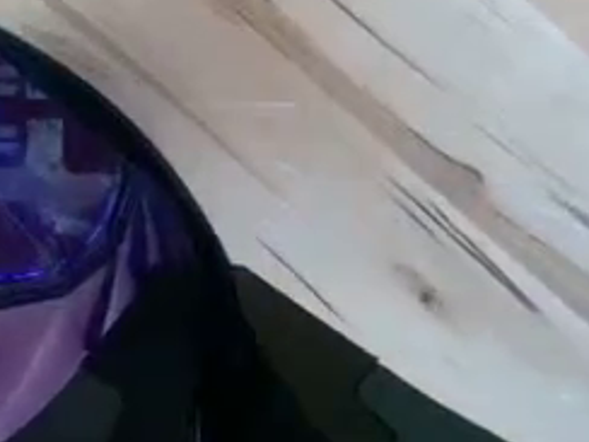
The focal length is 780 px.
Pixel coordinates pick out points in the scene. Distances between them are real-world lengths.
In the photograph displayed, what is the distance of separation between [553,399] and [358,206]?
6.8 cm

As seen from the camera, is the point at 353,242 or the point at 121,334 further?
the point at 353,242

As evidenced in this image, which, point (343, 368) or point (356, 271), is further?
point (356, 271)

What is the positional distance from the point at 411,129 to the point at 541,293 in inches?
1.99

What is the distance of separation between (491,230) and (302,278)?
4.4 centimetres

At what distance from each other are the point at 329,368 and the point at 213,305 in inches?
0.82

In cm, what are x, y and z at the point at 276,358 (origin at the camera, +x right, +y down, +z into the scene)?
(-0.2, 1.3, 7.8)

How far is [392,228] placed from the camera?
0.619 feet

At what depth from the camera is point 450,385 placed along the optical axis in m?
0.20

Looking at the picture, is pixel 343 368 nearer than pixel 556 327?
Yes

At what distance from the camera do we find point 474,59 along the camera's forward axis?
0.589ft

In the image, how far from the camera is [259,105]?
6.93 inches

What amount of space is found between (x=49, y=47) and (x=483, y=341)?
4.84 inches

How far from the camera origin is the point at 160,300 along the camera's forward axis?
9.1 cm

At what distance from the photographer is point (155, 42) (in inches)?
6.64

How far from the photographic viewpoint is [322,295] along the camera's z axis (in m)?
0.19

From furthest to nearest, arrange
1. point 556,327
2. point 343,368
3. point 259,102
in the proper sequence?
point 556,327 → point 259,102 → point 343,368

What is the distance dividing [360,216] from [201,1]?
6.1cm

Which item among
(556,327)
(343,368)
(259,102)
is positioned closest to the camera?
(343,368)

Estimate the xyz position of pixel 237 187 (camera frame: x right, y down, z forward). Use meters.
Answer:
(-0.014, -0.008, 0.181)

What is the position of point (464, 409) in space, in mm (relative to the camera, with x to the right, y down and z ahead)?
(39, 45, 204)

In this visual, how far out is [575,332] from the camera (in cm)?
20.2

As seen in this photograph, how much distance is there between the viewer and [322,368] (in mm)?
76
